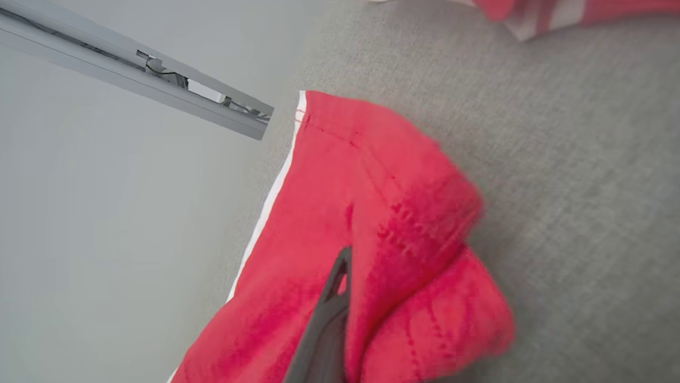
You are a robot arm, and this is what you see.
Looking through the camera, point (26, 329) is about 61 centimetres away.
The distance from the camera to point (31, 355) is 63 centimetres.
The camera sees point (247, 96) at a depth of 61 centimetres.
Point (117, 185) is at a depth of 58 centimetres.
